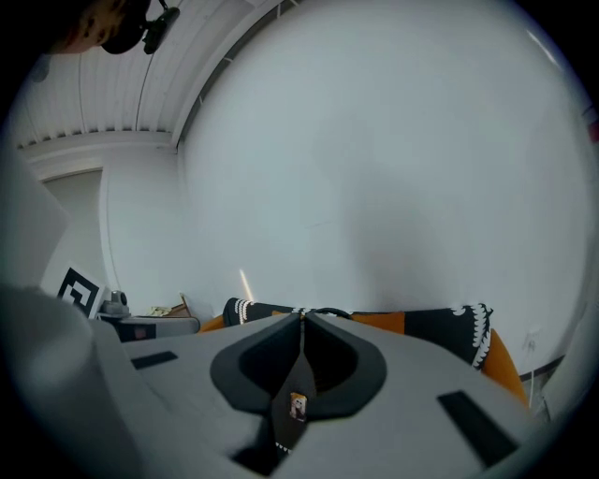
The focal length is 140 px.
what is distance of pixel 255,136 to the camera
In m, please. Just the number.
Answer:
0.627
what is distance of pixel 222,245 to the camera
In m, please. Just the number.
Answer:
1.016
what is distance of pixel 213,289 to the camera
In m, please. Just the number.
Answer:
1.371
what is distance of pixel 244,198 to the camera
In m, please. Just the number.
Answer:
0.756
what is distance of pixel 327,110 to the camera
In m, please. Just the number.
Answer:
0.415
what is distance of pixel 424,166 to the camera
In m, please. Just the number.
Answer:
0.301
